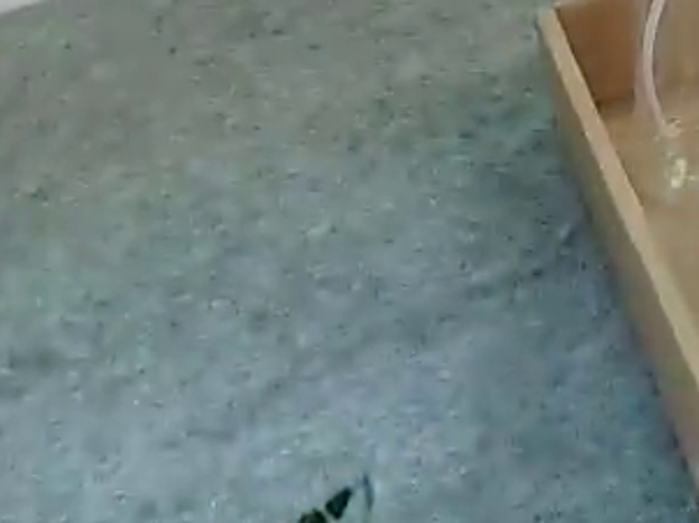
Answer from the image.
Is the box at pixel (658, 295) located more distant from the camera compared to the spot at (596, 295)? Yes or no? -> no
Does the camera see the spot at (190, 431) from a shorter distance than the spot at (28, 84)? Yes or no? -> yes
What's the z-distance of the spot at (431, 165) from the camera? Reply in plain English. -> In camera coordinates, the spot at (431, 165) has a depth of 13.0 inches.
Between the spot at (72, 54) and the spot at (225, 239), which is nearer the lens? Reply in plain English. -> For the spot at (225, 239) versus the spot at (72, 54), closer to the camera is the spot at (225, 239).
What is the depth value of the spot at (123, 165)? Reply in plain English. -> The z-distance from the camera to the spot at (123, 165) is 14.3 inches.
